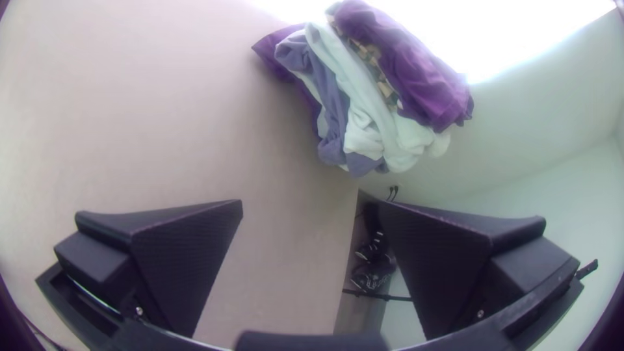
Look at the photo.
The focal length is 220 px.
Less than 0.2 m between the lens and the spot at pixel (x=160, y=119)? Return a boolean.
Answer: false
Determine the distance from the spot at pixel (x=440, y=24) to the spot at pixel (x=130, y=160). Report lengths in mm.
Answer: ~779 mm
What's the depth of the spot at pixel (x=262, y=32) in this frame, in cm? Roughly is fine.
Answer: ~40 cm
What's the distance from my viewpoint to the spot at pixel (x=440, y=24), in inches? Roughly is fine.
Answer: ~20 in
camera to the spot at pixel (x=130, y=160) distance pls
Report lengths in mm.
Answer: ~200 mm
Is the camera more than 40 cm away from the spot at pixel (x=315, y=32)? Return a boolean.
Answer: false
